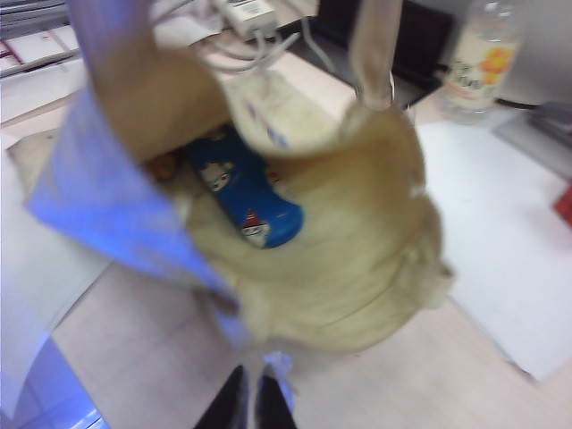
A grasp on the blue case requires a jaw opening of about 5.2 cm.
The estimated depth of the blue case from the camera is 34.6 cm.
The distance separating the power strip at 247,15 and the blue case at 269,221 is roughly 37.8 cm.
